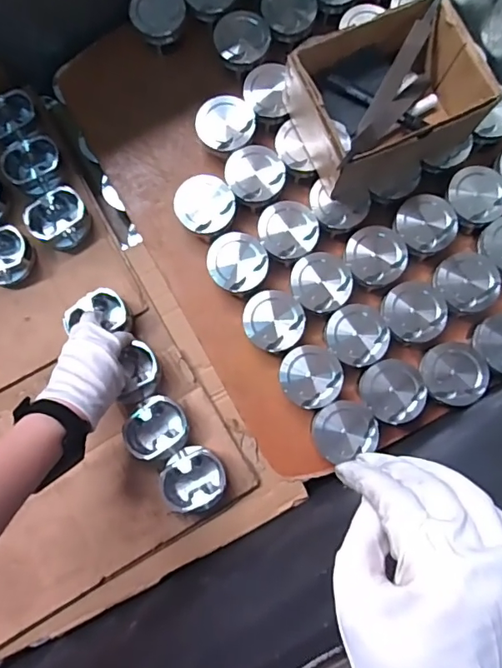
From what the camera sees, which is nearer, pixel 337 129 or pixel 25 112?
pixel 337 129

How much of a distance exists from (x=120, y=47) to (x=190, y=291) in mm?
368

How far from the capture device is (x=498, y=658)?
9.12 inches

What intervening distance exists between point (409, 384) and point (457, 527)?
1.199 ft

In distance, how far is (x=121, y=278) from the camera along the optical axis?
65.9cm

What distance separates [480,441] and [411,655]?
0.277m

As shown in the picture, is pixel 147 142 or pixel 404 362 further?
pixel 147 142

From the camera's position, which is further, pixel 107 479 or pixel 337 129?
pixel 107 479

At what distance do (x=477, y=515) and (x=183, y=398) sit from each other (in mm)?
424

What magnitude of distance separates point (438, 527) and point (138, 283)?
50.6 cm

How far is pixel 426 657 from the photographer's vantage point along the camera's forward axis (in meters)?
0.227

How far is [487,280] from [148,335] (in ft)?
1.411

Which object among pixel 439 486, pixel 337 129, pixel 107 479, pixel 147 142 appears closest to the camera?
pixel 439 486

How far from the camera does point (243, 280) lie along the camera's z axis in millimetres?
614

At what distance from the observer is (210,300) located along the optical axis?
658 millimetres

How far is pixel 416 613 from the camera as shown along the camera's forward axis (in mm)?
227

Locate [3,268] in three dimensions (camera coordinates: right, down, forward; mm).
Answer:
(-315, -83, 619)

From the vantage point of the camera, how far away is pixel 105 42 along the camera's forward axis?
0.691 meters

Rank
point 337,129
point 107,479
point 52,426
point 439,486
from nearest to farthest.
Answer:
point 439,486, point 52,426, point 337,129, point 107,479

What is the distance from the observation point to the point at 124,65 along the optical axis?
0.693m

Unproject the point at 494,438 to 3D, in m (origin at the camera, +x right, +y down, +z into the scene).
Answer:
(0.217, 0.093, 0.452)

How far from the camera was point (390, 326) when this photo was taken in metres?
0.611

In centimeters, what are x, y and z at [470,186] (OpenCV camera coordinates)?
(27.5, -18.5, 62.7)
